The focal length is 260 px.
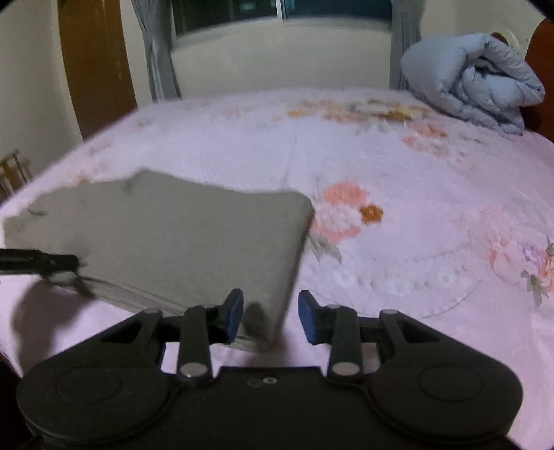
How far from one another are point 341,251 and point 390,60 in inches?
68.54

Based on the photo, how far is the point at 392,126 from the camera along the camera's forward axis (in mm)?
526

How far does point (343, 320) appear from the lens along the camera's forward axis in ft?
0.290

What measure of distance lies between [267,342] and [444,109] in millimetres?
919

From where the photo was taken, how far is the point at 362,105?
2.367 feet

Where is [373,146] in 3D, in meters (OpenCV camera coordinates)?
(0.183, -0.166, 0.427)

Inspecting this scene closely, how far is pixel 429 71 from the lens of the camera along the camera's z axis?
0.615 meters

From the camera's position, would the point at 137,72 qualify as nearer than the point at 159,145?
No

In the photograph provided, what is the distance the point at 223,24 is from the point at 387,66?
1.168 meters

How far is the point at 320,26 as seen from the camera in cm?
124.3

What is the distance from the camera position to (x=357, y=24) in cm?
119.2

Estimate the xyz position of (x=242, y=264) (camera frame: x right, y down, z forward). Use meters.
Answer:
(-0.027, 0.023, 0.217)

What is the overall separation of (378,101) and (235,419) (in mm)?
987

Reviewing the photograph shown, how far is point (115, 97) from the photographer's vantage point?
5.348 ft

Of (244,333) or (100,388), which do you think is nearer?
(100,388)

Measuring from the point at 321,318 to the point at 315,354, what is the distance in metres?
0.076

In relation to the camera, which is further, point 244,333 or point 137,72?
point 137,72

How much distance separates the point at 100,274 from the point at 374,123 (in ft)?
2.046

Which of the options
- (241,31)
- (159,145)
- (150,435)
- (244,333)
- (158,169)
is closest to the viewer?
(150,435)

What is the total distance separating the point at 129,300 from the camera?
0.199 metres

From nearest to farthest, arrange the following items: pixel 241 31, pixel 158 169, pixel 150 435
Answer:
pixel 150 435
pixel 158 169
pixel 241 31

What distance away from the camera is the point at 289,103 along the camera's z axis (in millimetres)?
777

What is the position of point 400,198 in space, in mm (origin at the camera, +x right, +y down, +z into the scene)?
(157, -49, 291)
